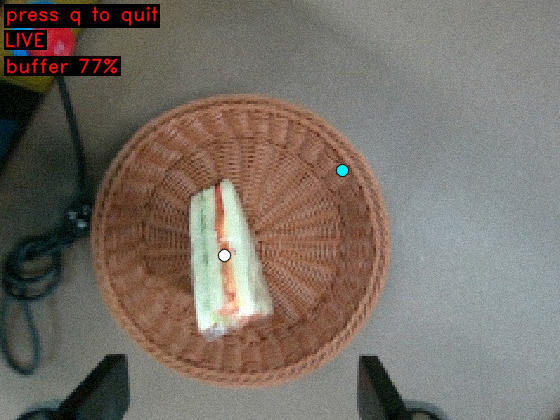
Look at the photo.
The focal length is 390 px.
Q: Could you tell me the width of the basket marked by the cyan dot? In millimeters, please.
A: Roughly 292 mm.
